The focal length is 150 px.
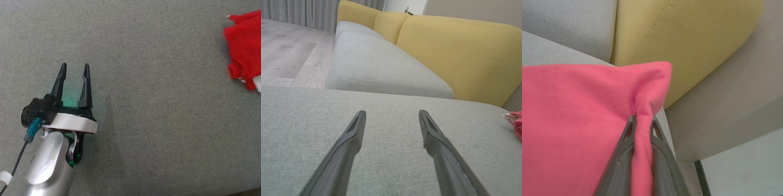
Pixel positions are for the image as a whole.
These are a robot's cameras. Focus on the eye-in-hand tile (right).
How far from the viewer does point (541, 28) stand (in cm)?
36.0

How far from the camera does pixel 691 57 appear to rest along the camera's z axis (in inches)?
18.28

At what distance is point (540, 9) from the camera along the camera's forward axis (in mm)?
364

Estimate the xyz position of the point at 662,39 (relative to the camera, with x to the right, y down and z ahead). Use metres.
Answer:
(0.026, -0.160, 0.413)

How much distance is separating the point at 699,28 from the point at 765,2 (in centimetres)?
26.1

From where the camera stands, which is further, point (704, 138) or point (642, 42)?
point (704, 138)

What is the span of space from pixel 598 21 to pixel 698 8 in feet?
1.06

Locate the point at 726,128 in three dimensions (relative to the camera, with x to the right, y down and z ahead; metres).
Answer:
(0.237, 0.097, 0.480)

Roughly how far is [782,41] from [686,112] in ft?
1.17

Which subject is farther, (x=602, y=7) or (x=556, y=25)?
(x=602, y=7)

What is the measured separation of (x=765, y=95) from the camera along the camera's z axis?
16.01 inches

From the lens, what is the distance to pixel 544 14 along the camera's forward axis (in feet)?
1.20

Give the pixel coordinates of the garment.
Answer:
(539,128)

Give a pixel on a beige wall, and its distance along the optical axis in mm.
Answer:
(762, 77), 426 mm

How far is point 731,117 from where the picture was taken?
1.512 ft

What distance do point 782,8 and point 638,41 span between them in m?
0.41

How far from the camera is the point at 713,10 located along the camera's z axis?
377mm

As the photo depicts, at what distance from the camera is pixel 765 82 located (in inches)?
16.39

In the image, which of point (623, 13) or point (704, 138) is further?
point (623, 13)
